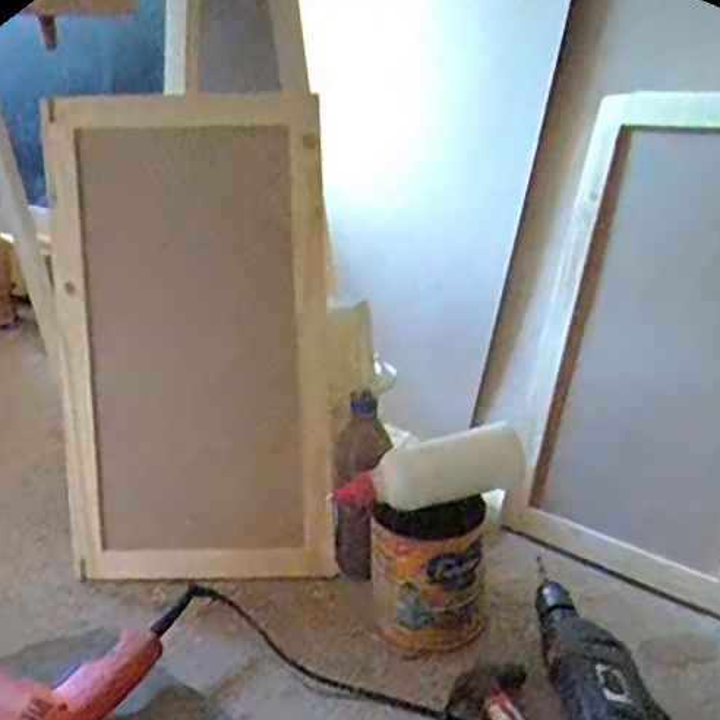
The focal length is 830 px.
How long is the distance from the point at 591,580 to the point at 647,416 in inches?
19.72

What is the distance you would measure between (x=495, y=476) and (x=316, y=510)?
0.223 meters

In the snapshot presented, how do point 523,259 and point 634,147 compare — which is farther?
point 523,259

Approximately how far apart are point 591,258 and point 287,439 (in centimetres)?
46.0

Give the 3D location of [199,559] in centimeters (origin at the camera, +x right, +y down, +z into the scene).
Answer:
(-20.0, 25.0, 103.5)

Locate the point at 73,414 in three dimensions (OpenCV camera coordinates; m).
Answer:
(-0.358, 0.069, 1.037)

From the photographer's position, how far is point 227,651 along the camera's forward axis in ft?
2.949

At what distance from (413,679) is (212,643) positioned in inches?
8.75

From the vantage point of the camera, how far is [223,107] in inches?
38.57

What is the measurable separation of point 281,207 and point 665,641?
0.660m

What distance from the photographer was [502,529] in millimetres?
1120

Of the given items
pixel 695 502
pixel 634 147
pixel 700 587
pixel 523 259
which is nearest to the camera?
pixel 700 587

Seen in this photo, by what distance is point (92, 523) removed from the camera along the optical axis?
3.378 ft

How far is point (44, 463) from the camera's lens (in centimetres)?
133.4

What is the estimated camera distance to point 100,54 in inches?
41.88

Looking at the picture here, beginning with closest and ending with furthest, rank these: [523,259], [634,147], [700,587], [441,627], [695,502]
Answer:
1. [441,627]
2. [700,587]
3. [634,147]
4. [523,259]
5. [695,502]

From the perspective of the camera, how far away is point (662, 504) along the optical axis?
144.2cm

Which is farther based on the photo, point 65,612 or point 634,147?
point 634,147

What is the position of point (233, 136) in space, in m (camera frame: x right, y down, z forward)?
(-0.149, -0.263, 0.976)

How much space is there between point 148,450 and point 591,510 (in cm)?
85.1

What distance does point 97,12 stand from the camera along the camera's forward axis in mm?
1046

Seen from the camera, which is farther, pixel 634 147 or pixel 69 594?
pixel 634 147

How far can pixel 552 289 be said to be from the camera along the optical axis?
116.6 cm
